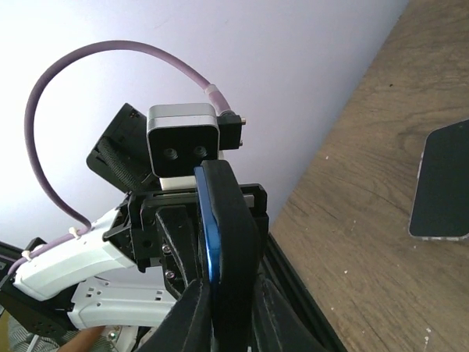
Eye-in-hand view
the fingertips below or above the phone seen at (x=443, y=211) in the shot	below
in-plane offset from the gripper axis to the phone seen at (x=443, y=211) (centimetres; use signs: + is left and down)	-23.5, 9.3
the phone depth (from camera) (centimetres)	33.3
